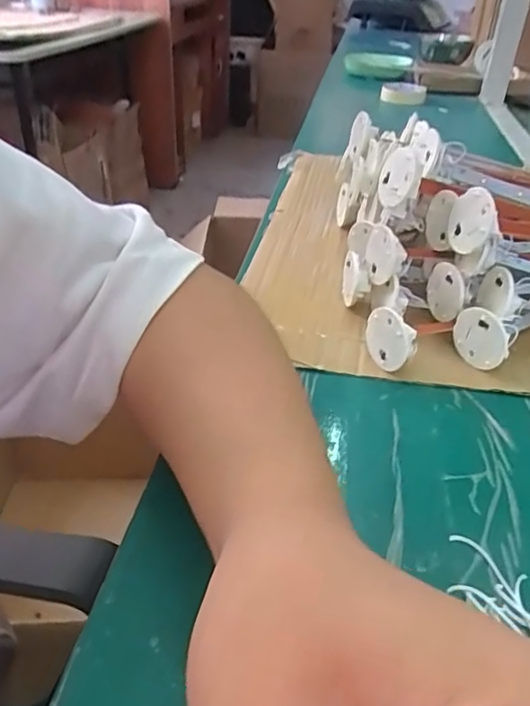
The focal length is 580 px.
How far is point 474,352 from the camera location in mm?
367

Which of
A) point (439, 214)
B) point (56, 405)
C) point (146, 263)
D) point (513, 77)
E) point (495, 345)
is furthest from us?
point (513, 77)

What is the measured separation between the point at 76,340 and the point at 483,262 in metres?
0.249

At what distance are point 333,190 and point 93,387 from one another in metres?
0.381

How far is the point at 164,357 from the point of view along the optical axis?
9.52 inches

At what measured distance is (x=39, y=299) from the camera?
0.814ft

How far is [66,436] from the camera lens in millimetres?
332

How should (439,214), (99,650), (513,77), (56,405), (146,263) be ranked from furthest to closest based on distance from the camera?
(513,77)
(439,214)
(56,405)
(146,263)
(99,650)

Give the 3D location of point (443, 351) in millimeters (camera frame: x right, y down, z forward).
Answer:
(116, -1, 374)

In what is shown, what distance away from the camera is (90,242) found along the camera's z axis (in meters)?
0.268

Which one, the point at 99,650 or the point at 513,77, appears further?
the point at 513,77

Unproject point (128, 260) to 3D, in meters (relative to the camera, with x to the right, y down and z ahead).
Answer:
(-0.065, -0.044, 0.278)

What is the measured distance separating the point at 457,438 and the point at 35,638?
59.2 cm

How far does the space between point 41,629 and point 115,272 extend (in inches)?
22.45

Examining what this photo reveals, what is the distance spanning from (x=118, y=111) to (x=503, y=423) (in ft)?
8.992

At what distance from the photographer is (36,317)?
25.1 cm

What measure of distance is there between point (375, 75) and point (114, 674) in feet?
4.281

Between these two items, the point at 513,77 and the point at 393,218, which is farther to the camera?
the point at 513,77

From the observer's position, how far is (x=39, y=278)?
0.804ft

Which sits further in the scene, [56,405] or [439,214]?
[439,214]

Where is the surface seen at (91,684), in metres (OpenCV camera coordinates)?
(-0.062, 0.118, 0.204)

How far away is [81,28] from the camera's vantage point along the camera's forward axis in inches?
97.02

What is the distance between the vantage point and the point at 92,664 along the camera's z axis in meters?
0.210
